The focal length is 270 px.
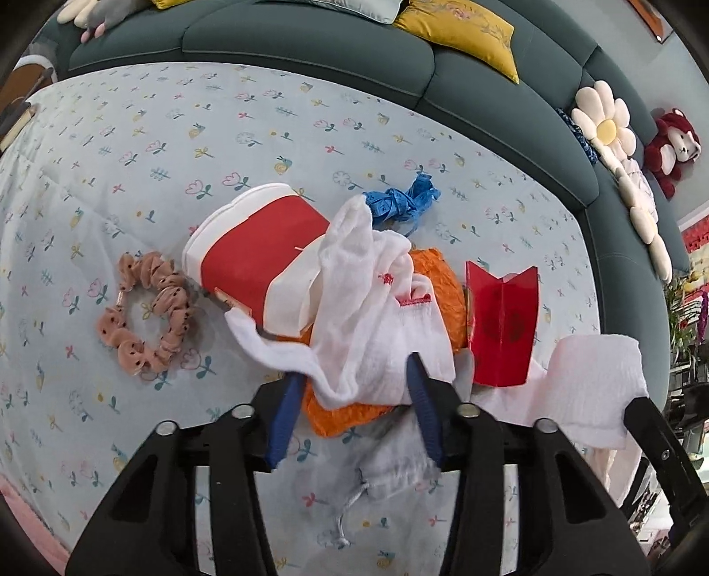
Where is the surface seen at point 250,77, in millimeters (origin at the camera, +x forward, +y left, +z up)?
(233, 124, 249)

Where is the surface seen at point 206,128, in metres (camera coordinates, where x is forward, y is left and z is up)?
(0.194, 0.138, 0.149)

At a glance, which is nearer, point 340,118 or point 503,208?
point 340,118

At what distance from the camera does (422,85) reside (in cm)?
52.4

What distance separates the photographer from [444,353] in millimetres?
138

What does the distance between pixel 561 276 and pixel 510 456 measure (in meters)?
0.298

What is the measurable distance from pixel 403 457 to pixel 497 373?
89 millimetres

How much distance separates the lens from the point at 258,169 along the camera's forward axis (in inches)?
7.67

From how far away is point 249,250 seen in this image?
13.7cm

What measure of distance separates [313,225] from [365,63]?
0.609 m

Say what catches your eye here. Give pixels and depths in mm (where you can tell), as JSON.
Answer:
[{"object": "orange crumpled bag", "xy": [439, 284]}, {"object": "red-and-white paper cup", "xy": [257, 253], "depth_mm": 137}, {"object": "white drawstring pouch", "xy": [390, 461], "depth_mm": 151}, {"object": "pink scrunchie", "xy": [146, 315], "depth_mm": 138}, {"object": "white sock", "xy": [377, 319]}, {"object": "red envelope", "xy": [503, 324], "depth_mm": 184}]

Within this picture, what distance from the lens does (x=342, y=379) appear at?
10.9 centimetres

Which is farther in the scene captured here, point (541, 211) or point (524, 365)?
point (541, 211)

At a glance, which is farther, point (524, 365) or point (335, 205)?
point (335, 205)

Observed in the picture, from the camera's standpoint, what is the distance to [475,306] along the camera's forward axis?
0.603 ft

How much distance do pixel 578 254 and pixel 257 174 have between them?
0.420 m

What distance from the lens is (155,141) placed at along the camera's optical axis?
0.175 metres

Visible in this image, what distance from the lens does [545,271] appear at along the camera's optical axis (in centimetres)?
25.7
